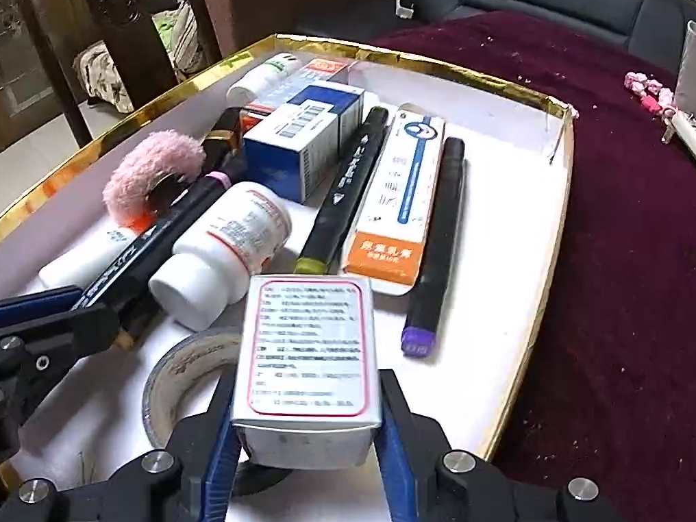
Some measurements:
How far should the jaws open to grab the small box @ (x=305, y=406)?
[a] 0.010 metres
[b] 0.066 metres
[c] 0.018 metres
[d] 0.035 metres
[d] 0.035 metres
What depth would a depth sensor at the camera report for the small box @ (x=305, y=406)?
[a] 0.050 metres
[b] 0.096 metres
[b] 0.096 metres
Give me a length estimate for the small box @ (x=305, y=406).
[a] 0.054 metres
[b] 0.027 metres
[a] 0.054 metres
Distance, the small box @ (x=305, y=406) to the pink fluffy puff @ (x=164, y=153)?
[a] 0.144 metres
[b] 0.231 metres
[a] 0.144 metres
